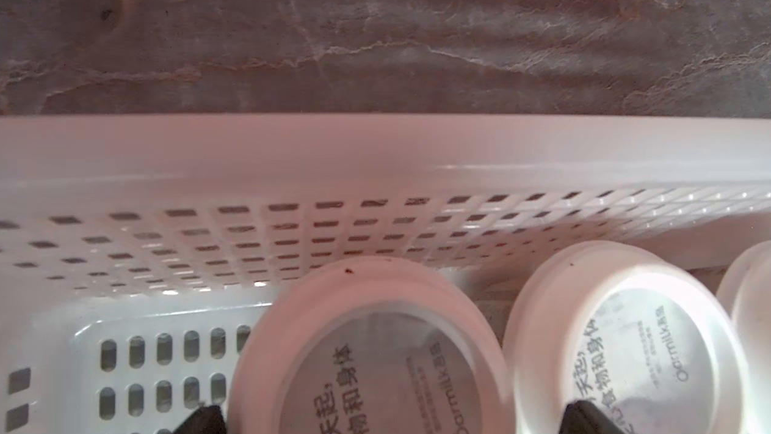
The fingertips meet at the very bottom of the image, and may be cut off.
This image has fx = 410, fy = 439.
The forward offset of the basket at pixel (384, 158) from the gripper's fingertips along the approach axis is 1.3 centimeters.
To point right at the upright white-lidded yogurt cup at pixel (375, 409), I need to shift 0.4 centimeters left and 0.1 centimeters up.
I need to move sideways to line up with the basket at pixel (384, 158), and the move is 0.2 centimeters left.
